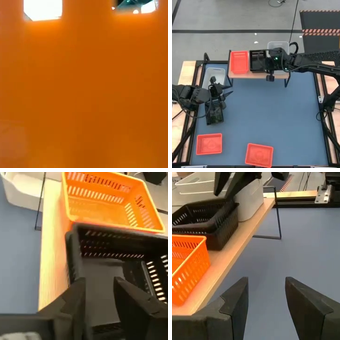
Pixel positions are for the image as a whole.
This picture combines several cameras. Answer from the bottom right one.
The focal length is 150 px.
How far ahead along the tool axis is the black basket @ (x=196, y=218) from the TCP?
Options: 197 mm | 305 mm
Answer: 305 mm
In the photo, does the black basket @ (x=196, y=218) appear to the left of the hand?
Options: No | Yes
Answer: Yes
